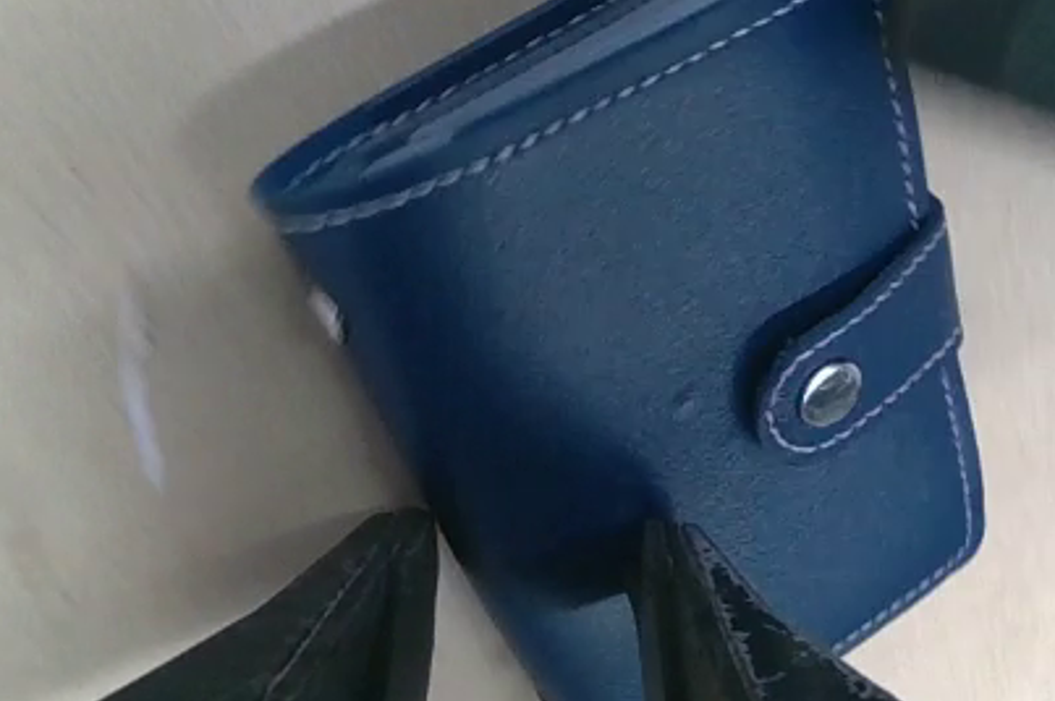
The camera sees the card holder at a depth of 132 millimetres.
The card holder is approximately 76 millimetres in width.
